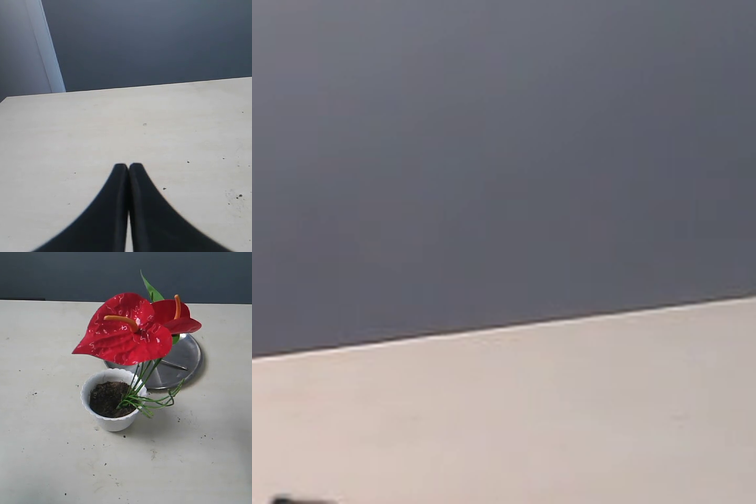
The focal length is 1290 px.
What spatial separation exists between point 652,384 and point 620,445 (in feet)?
0.18

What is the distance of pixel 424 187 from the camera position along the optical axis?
0.84 meters

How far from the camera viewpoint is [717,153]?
0.85 meters

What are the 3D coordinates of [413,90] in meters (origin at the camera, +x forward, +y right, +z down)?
(0.816, -0.056, -0.102)

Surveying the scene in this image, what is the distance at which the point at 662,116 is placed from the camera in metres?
0.84

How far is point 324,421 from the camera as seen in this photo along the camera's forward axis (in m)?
0.62

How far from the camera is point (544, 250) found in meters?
0.86

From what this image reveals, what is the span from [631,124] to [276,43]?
0.745 ft

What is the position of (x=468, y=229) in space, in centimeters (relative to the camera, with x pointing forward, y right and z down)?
(85.3, -2.3, -1.5)

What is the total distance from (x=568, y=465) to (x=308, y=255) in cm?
33.7

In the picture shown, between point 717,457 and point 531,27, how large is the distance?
34.0 centimetres

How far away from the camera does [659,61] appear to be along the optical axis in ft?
2.70

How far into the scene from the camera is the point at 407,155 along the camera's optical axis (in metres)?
0.83

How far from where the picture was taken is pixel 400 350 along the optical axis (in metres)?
0.69

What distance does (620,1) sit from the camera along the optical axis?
0.81 m

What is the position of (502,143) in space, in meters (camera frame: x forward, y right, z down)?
(0.834, -0.001, -0.069)
